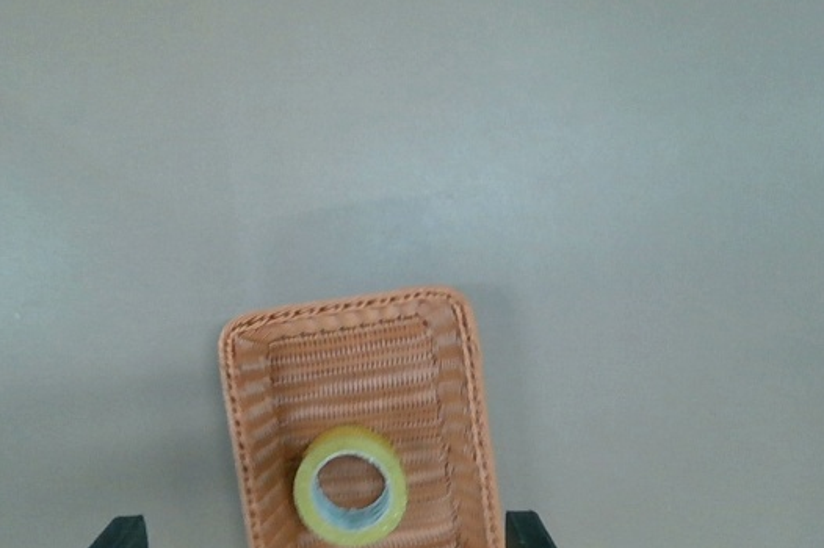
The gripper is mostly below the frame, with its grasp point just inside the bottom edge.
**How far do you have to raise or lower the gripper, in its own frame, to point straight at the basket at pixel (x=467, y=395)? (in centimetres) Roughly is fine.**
Down: 8 centimetres.

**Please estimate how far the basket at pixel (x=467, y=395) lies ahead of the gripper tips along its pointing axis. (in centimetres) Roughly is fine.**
About 41 centimetres.

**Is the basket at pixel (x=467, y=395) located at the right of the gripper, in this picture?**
Yes.

